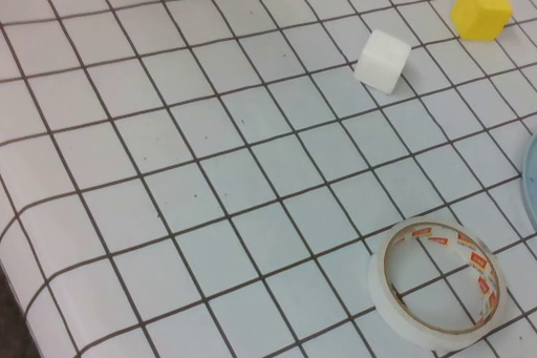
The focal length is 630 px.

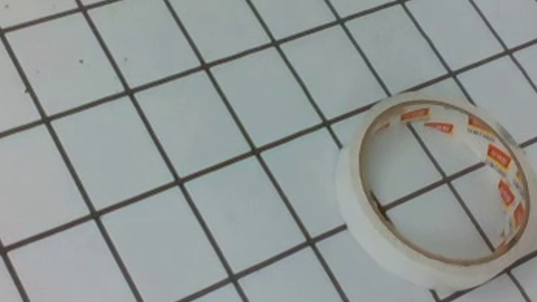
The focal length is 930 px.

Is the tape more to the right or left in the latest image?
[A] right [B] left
[A]
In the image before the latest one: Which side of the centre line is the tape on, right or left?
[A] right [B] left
[A]
